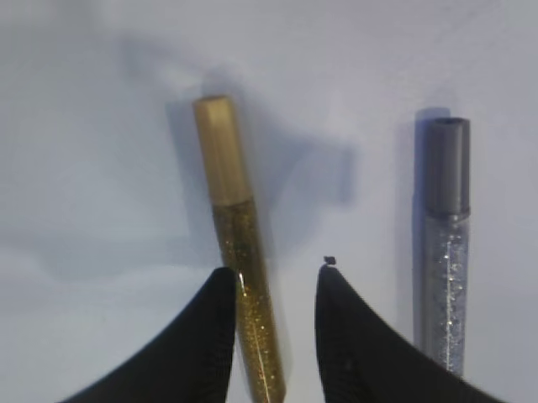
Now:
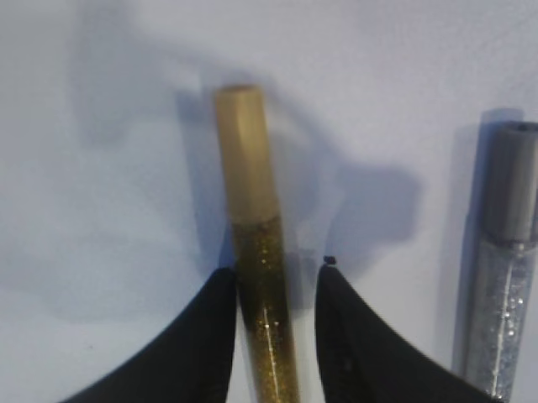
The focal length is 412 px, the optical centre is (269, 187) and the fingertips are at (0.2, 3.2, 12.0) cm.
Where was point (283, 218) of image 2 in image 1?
[256, 200]
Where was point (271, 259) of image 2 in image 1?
[245, 234]
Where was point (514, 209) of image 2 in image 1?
[447, 187]
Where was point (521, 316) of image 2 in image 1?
[463, 277]
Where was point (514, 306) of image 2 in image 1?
[456, 270]
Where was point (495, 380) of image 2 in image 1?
[448, 336]
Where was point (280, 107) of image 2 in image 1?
[248, 111]
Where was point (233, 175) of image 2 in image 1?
[212, 168]
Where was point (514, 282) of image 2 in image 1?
[453, 248]
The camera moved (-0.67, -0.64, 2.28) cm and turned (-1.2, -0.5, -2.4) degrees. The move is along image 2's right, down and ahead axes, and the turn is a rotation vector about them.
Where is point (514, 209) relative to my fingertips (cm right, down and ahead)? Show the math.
Match in image 1: (447, 187)
Lens distortion: small
Without the rotation = (447, 187) rotated by (1.2, 0.5, 2.4) degrees = (451, 186)
Parallax in x = 451 - 514 = -63 px
Pixels from centre = 451 - 269 = 182 px
Depth = (focal length * move right - pixels from centre * move ahead) / parallax = (412 * (-0.67) - 182 * 2.28) / (-63) = (-276.04 - 414.96) / (-63) = -691 / (-63) = 11.0 cm
Right of the camera = (x - centre x) * depth / focal length = (514 - 269) * 11.0 / 412 = 6.5 cm
Down from the camera = (y - centre y) * depth / focal length = (209 - 187) * 11.0 / 412 = 0.6 cm
From the fingertips = (right, down, depth) - fingertips = (6.5, 0.6, 11.0) - (0.2, 3.2, 12.0) = (6.3, -2.6, -1.0) cm
Between the fingers? no
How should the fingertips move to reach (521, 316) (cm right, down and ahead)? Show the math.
Match in image 1: (463, 277)
Lens distortion: small
Without the rotation = (463, 277) rotated by (1.2, 0.5, 2.4) degrees = (463, 276)
Parallax in x = 463 - 521 = -58 px
Pixels from centre = 463 - 269 = 194 px
Depth = (focal length * move right - pixels from centre * move ahead) / parallax = (412 * (-0.67) - 194 * 2.28) / (-58) = (-276.04 - 442.32) / (-58) = -718.36 / (-58) = 12.4 cm
Right of the camera = (x - centre x) * depth / focal length = (521 - 269) * 12.4 / 412 = 7.6 cm
Down from the camera = (y - centre y) * depth / focal length = (316 - 187) * 12.4 / 412 = 3.9 cm
From the fingertips = (right, down, depth) - fingertips = (7.6, 3.9, 12.4) - (0.2, 3.2, 12.0) = (7.4, 0.7, 0.4) cm
Between the fingers? no
